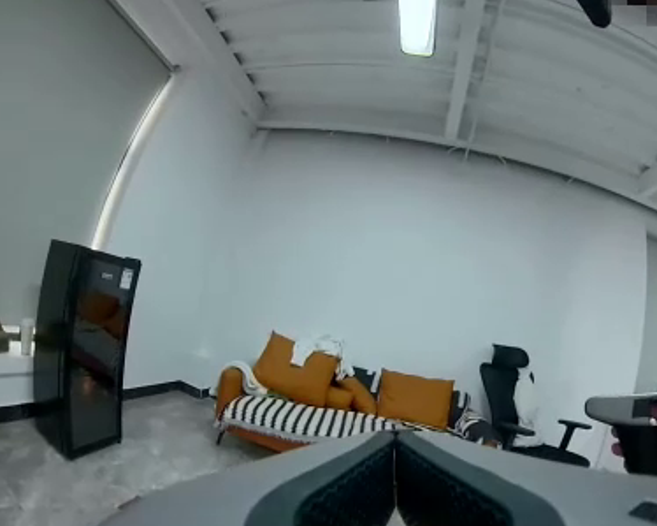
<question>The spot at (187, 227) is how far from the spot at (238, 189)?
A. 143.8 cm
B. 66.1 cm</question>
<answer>B</answer>
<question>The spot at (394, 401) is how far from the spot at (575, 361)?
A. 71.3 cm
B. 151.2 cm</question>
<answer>B</answer>
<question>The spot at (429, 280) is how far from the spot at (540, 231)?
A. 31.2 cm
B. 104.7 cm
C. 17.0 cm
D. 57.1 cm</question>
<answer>B</answer>
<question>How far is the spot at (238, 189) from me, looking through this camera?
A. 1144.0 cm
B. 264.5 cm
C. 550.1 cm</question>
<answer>B</answer>
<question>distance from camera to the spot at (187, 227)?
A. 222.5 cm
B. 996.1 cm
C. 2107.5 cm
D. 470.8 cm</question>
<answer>A</answer>
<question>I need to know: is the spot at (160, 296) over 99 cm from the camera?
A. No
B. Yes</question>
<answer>B</answer>
